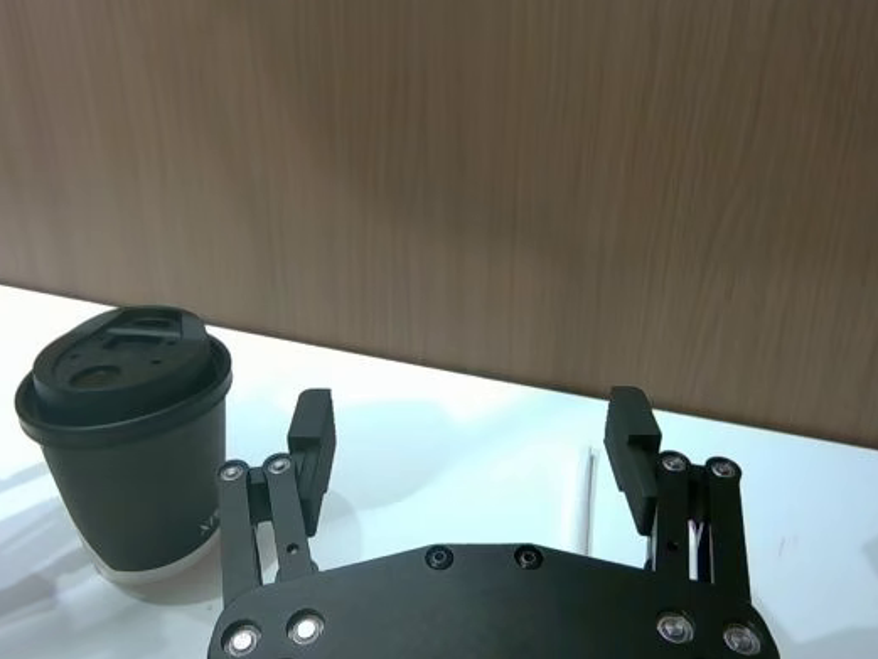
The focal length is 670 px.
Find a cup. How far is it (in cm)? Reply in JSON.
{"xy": [120, 398], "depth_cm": 25.6}
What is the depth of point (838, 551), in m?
0.33
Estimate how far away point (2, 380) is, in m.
0.46
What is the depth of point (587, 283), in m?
0.42
